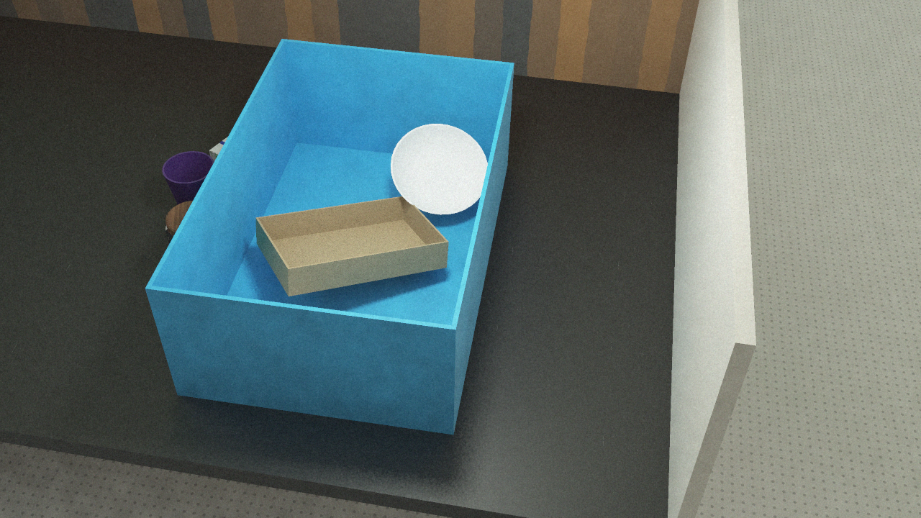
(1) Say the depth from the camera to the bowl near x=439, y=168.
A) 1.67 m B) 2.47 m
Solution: A
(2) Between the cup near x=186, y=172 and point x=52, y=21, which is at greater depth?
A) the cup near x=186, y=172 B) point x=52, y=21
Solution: B
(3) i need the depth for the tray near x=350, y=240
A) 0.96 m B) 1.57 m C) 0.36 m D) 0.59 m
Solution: B
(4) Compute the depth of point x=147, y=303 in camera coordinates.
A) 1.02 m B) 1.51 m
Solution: B
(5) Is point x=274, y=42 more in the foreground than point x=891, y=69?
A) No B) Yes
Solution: B
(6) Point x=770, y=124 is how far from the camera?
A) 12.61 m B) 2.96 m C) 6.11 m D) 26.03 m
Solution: B
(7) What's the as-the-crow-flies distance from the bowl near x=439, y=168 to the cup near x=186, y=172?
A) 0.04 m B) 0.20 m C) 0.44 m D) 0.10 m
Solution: C
